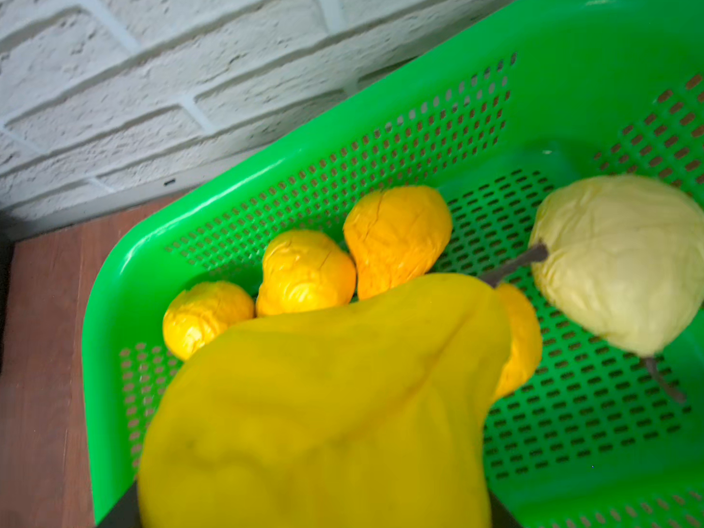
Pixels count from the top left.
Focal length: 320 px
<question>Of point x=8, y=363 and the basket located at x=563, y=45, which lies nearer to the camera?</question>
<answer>That would be the basket located at x=563, y=45.</answer>
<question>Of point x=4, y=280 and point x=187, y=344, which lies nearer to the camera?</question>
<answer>That would be point x=187, y=344.</answer>
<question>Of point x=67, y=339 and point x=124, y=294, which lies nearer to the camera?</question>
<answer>That would be point x=124, y=294.</answer>
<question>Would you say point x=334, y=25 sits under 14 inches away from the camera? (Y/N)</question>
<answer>Y</answer>
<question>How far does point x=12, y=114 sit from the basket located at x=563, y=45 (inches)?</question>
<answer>Close to 15.8 inches.</answer>
